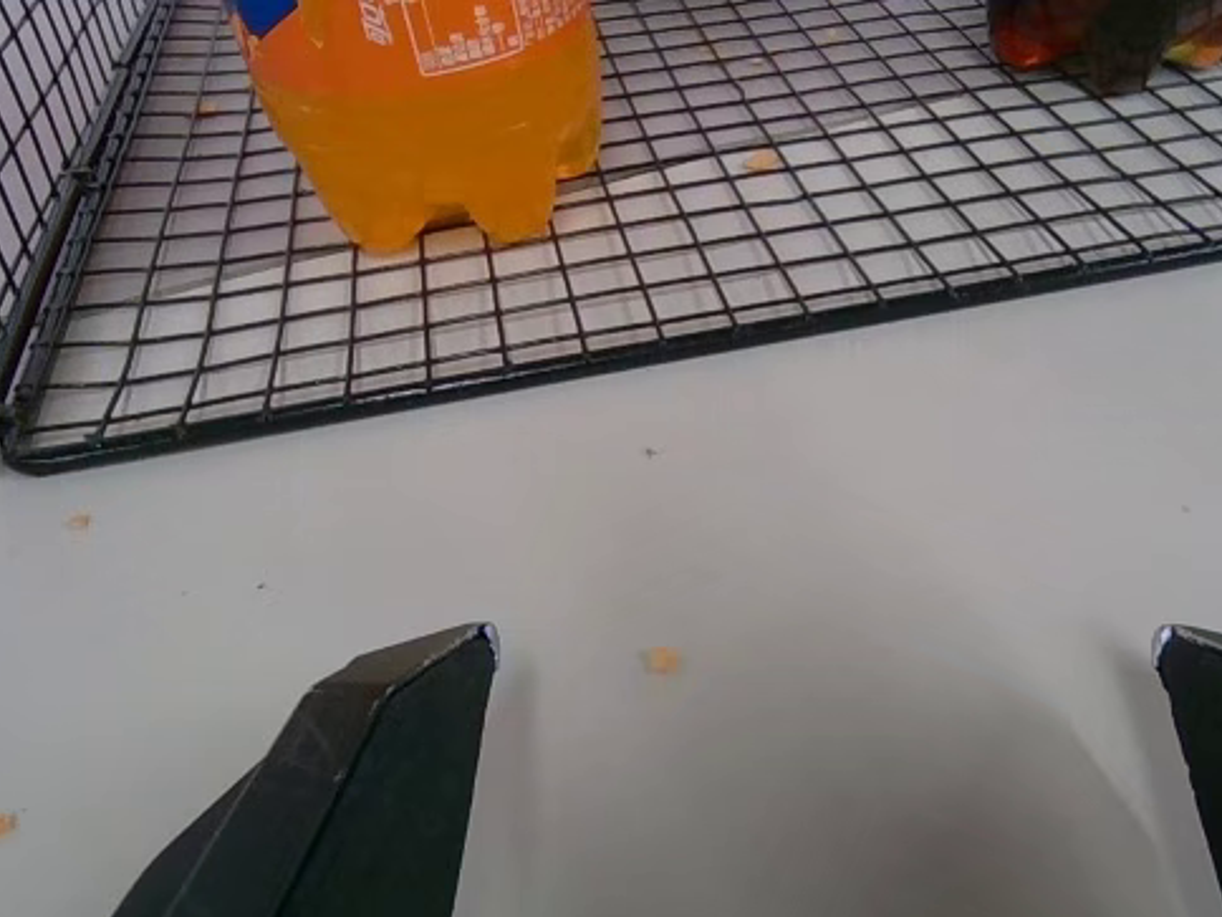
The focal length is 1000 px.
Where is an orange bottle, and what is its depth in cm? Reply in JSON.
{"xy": [433, 112], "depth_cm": 16.4}
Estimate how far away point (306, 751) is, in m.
0.072
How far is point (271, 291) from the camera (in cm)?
18.6
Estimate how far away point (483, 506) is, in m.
0.146
